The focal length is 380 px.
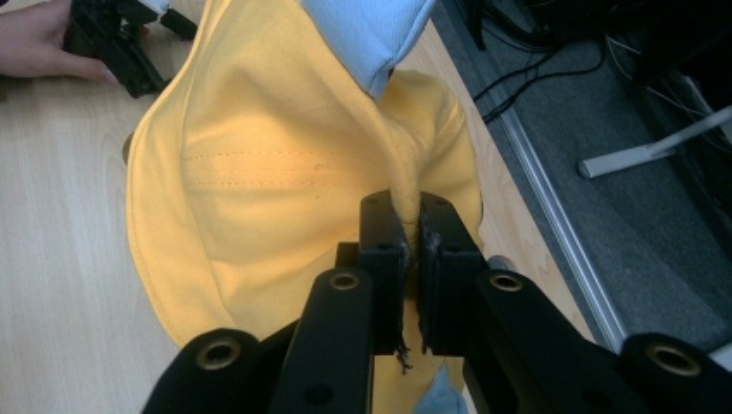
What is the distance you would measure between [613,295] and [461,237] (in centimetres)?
144.8

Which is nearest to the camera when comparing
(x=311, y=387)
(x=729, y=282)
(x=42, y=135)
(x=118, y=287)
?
(x=311, y=387)

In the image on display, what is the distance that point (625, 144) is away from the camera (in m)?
1.503

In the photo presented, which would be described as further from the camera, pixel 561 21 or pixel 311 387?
pixel 561 21

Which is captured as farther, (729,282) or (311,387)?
(729,282)

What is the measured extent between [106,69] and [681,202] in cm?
186.3

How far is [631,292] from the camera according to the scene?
1.269 meters

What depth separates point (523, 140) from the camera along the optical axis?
1.381 m

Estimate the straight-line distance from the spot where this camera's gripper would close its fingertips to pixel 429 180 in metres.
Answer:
0.041

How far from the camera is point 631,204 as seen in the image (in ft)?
4.592

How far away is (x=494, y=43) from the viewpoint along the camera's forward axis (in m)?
1.507

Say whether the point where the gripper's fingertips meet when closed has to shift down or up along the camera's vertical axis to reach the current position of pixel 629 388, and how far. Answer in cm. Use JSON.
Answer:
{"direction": "down", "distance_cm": 1.7}

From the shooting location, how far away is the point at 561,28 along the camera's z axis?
1506 millimetres

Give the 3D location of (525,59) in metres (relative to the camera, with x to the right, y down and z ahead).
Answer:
(0.654, -0.601, 1.524)

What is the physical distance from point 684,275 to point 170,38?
171.8cm

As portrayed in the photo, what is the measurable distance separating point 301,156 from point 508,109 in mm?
1439

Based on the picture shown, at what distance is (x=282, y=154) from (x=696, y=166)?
2.011 meters

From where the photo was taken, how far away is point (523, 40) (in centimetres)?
155.0

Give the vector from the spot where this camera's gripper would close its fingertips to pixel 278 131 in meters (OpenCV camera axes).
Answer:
(-0.041, -0.034, 0.026)

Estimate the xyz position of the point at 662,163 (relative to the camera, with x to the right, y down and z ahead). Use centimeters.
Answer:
(120.8, -17.7, 151.6)

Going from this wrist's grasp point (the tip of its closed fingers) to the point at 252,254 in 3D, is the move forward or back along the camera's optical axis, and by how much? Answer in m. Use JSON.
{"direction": "forward", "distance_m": 0.041}

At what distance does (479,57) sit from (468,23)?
0.498 feet

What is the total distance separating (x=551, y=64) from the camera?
5.091 ft

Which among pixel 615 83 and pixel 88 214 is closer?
pixel 88 214

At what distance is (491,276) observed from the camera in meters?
0.074

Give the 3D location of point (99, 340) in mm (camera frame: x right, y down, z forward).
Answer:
(-247, 125, 345)

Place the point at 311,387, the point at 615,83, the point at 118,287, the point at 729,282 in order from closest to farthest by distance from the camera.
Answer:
the point at 311,387 < the point at 118,287 < the point at 729,282 < the point at 615,83
